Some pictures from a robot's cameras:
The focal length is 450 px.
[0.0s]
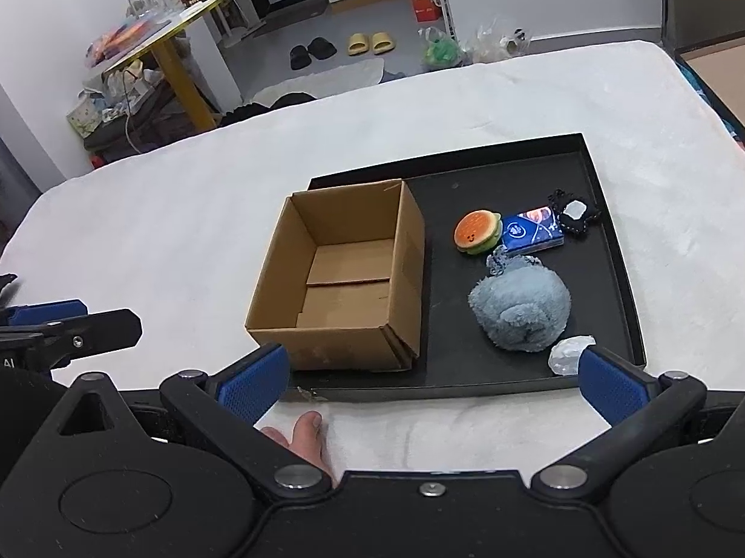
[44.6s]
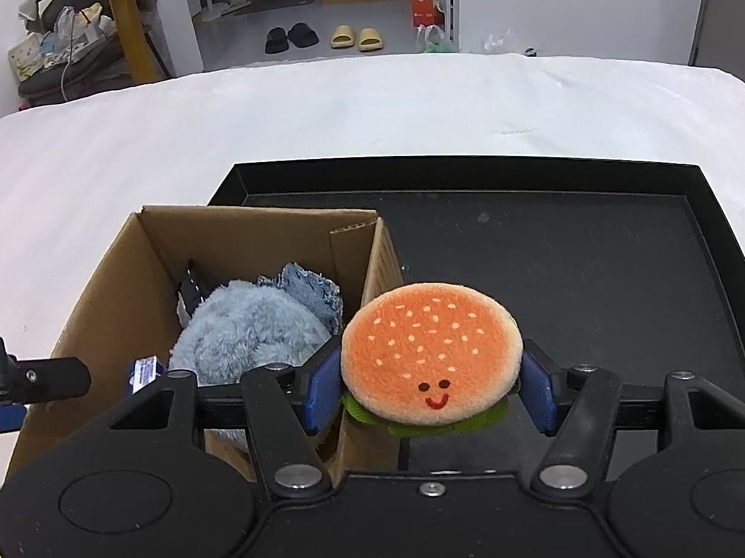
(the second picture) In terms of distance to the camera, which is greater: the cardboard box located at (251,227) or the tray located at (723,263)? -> the tray
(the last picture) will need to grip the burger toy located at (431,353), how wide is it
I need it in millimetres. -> 47mm
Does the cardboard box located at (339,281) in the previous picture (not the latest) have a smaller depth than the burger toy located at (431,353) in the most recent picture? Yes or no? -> no
